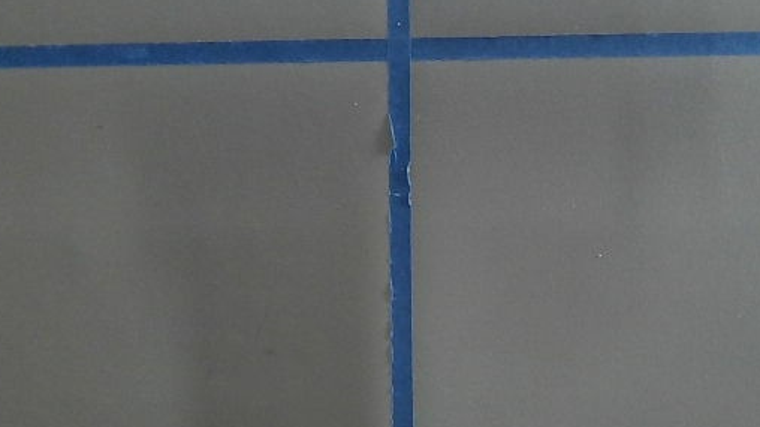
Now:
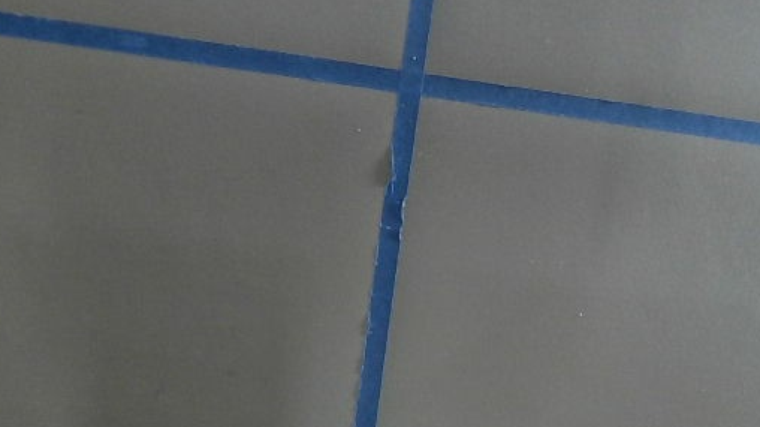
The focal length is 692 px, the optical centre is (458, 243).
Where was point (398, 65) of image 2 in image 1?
[384, 34]
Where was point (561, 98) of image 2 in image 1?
[551, 39]
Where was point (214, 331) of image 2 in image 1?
[250, 315]
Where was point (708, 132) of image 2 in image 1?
[709, 50]
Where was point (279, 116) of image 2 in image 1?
[278, 102]
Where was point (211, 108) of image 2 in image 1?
[215, 105]
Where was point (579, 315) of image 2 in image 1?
[599, 256]
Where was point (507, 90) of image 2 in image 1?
[495, 41]
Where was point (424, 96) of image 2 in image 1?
[413, 60]
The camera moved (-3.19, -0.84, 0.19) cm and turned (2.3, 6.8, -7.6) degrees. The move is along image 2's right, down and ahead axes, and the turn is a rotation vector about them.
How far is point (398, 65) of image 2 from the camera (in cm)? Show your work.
Match in image 1: (384, 34)
Lens distortion: small
Without the rotation = (384, 34) rotated by (-2.3, -6.8, 7.6) degrees = (328, 47)
Disparity in x = 328 − 398 = -70 px
Pixels from centre = 328 − 458 = -130 px
Depth = (focal length × move right − pixels from centre × move ahead) ÷ disparity = (692 × (-3.19) − (-130) × 0.19) ÷ (-70) = (-2207.48 − (-24.7)) ÷ (-70) = -2182.78 ÷ (-70) = 31.2 cm
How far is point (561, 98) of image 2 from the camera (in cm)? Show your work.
Match in image 1: (551, 39)
Lens distortion: small
Without the rotation = (551, 39) rotated by (-2.3, -6.8, 7.6) degrees = (492, 79)
Disparity in x = 492 − 561 = -69 px
Pixels from centre = 492 − 458 = 34 px
Depth = (focal length × move right − pixels from centre × move ahead) ÷ disparity = (692 × (-3.19) − 34 × 0.19) ÷ (-69) = (-2207.48 − 6.46) ÷ (-69) = -2213.94 ÷ (-69) = 32.1 cm
